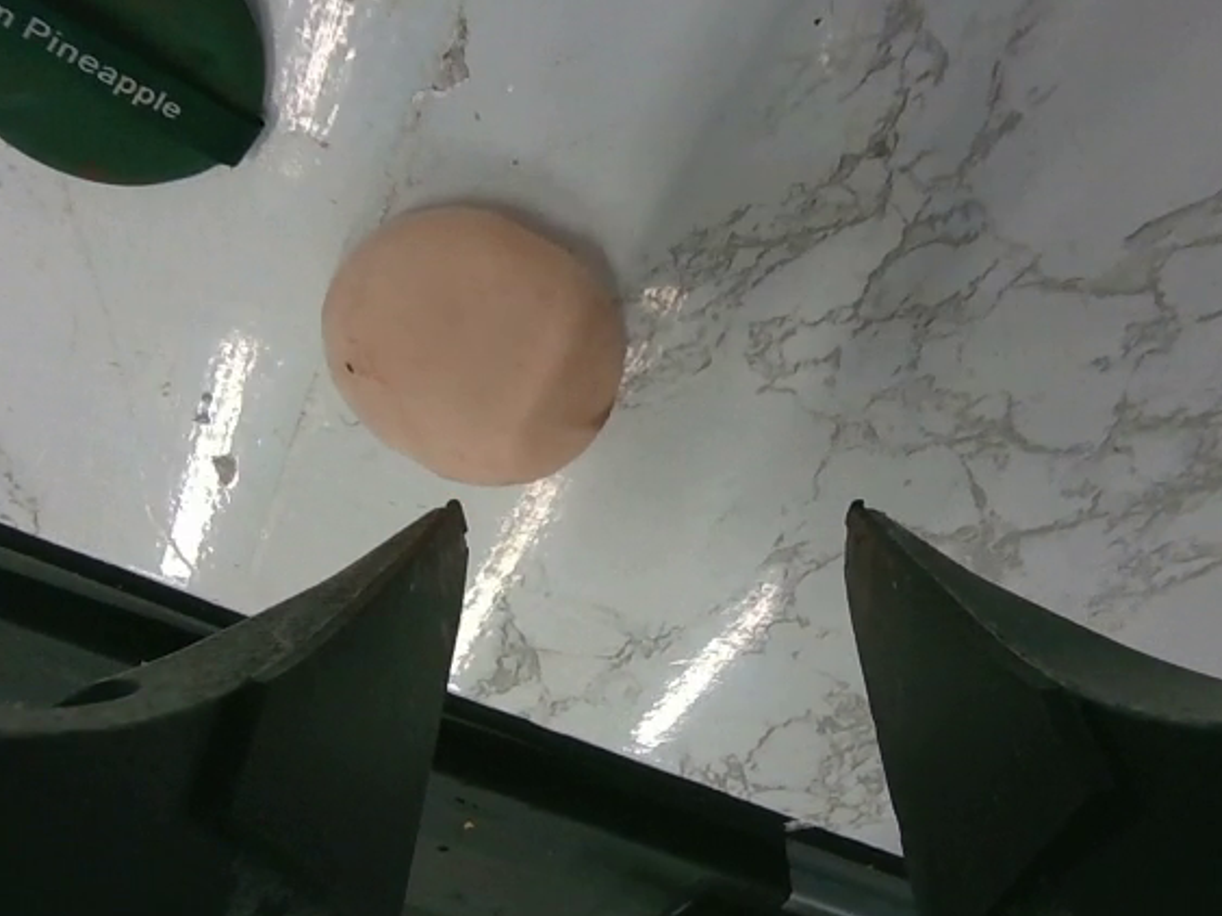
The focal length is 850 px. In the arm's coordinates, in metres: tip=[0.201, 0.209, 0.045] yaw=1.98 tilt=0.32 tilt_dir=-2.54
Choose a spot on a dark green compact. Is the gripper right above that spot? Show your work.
Dark green compact: at (116, 33)
Where the gripper would land: (665, 416)
Offset right in the image ≈ -0.084 m
Offset up in the image ≈ 0.077 m
Image right, in the arm's axes = (cos(yaw), sin(yaw)) = (cos(1.98), sin(1.98)) = (-0.398, 0.917)
Image up, in the arm's axes = (-sin(yaw), cos(yaw)) = (-0.917, -0.398)
Move = offset right · image right + offset up · image up = -0.084 · (-0.398, 0.917) + 0.077 · (-0.917, -0.398) = (-0.037, -0.108) m
Target = tip + move = (0.201, 0.209) + (-0.037, -0.108) = (0.164, 0.101) m
Length of the move = √((-0.037)² + (-0.108)²) = 0.114 m
Lined up (within 0.02 m)? 0.114 ≥ 0.02, so no
